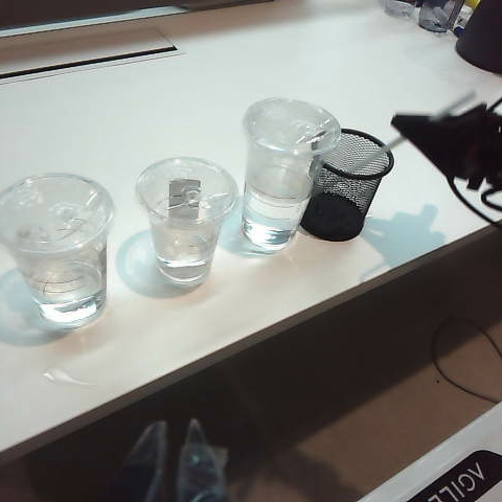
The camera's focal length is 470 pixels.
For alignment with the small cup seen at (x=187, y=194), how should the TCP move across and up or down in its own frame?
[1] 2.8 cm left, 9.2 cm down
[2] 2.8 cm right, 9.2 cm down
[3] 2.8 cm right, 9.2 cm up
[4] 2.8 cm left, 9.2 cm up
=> [1] 2.8 cm left, 9.2 cm down
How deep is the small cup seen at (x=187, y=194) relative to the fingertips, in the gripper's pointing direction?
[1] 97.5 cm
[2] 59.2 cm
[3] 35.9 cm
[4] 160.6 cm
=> [3] 35.9 cm
